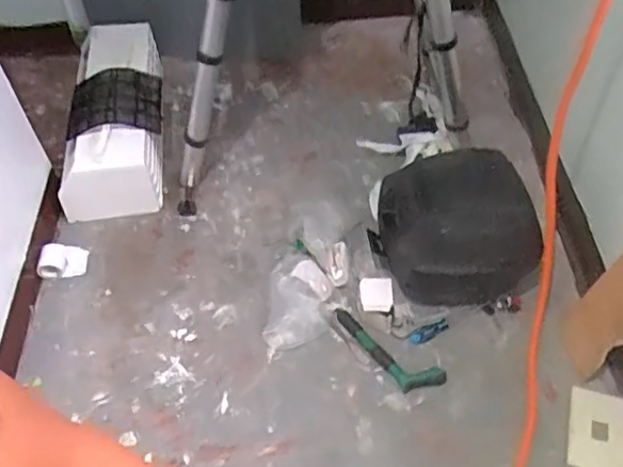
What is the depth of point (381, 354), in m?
1.607
